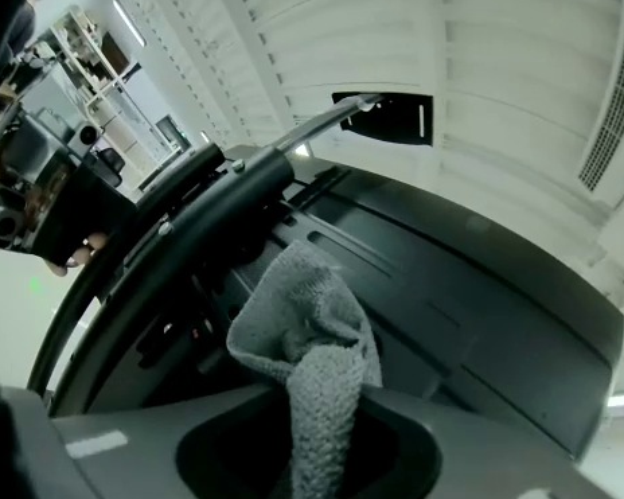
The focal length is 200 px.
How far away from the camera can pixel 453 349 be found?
94mm

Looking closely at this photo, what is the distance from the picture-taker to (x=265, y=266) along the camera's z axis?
16.9 centimetres

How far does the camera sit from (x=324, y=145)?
2.321 metres

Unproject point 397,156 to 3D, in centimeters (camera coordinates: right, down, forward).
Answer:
(74.7, -83.8, 168.0)

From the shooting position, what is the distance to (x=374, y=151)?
1.839m

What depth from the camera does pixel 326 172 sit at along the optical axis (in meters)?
0.331

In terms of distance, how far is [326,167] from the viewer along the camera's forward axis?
44.4cm

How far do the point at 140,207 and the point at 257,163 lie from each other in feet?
0.837

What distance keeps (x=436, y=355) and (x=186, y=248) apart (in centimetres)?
20.5

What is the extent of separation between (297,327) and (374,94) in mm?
459

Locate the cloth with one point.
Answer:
[308,351]

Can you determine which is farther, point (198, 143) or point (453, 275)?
point (198, 143)

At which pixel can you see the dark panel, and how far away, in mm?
(463, 311), 171 mm

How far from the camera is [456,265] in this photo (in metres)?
0.208

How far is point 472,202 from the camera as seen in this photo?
4.525 feet

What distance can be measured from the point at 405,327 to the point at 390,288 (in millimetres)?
28

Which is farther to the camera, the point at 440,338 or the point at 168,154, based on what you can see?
the point at 168,154

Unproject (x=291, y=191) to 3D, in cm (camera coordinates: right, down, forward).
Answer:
(-4.1, -11.5, 39.9)

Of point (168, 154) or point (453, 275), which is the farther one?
point (168, 154)
